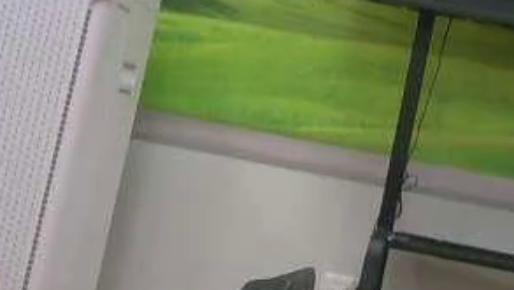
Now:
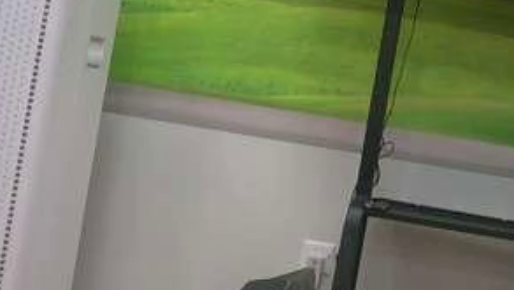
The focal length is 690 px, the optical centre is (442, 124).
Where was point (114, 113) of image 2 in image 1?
[142, 140]
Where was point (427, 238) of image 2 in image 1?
[447, 274]
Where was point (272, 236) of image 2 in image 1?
[292, 267]
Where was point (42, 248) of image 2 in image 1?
[66, 270]
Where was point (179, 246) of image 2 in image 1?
[199, 275]
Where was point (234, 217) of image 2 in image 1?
[255, 247]
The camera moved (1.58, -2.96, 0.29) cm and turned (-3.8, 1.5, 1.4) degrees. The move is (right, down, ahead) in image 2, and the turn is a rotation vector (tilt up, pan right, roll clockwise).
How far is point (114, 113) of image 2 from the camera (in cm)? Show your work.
Match in image 1: (142, 140)
Lens distortion: small
With the camera's turn undone = (142, 140) rotated by (3.8, -1.5, -1.4) degrees = (120, 102)
Disparity in y = 102 - 113 = -11 px
Pixels from centre = 102 - 124 = -22 px
Depth = (focal length × move down - pixels from centre × move ahead) / disparity = (690 × (-2.96) - (-22) × 0.29) / (-11) = (-2042.4 - (-6.38)) / (-11) = -2036.02 / (-11) = 185.1 cm
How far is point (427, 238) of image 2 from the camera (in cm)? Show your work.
Match in image 1: (447, 274)
Lens distortion: small
With the camera's turn undone = (447, 274) rotated by (3.8, -1.5, -1.4) degrees = (432, 227)
Disparity in y = 227 - 238 = -11 px
Pixels from centre = 227 - 124 = 103 px
Depth = (focal length × move down - pixels from centre × move ahead) / disparity = (690 × (-2.96) - 103 × 0.29) / (-11) = (-2042.4 - 29.87) / (-11) = -2072.27 / (-11) = 188.4 cm
